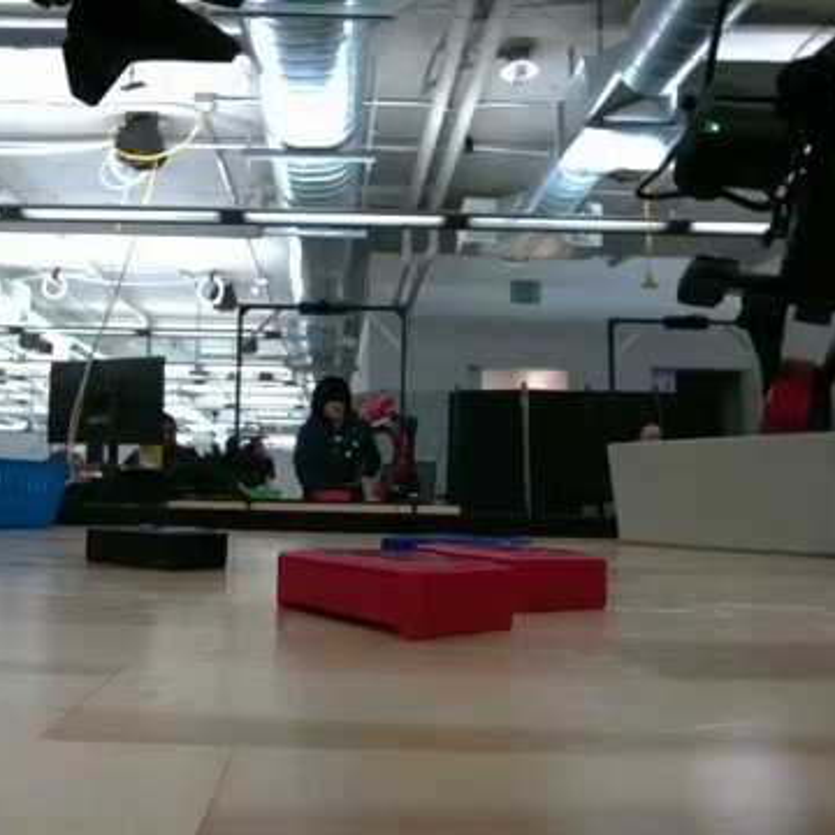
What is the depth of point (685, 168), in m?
0.526
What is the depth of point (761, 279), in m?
0.549
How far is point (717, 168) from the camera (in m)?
0.512
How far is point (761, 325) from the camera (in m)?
0.546
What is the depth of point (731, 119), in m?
0.501
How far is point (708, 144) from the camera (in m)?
0.509
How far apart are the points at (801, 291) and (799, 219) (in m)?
0.048
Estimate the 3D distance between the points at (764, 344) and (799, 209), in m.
0.098
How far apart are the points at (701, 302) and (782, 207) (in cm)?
10.2
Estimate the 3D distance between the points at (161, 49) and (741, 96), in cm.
38.9
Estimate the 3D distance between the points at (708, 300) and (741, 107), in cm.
13.0
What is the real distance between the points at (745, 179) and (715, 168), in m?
0.021
